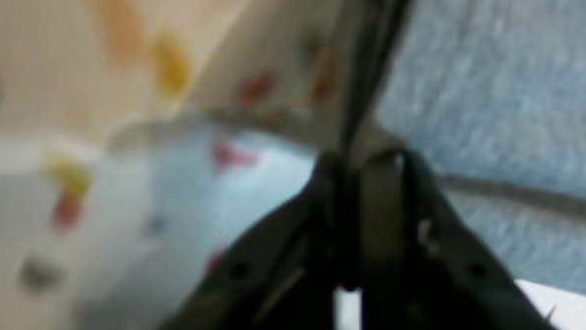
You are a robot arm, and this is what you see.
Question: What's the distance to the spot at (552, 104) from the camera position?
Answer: 5.6 in

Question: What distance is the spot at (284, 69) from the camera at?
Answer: 5.4 in

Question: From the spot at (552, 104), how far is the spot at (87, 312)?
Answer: 5.4 in

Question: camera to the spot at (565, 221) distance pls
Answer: 6.4 in

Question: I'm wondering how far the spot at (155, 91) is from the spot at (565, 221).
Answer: 5.0 in

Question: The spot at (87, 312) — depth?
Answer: 5.8 in

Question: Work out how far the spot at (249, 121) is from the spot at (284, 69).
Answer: 0.6 in

